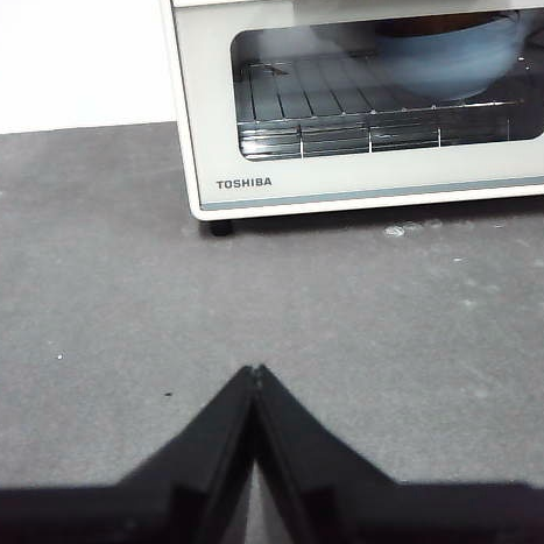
- How long is the glossy blue bowl from one end to the other?
- 8.8 cm
- What's the actual width across the glossy blue bowl?
- 4.5 cm
- How far away does the glossy blue bowl sit from the point where this was shot?
- 36.0 cm
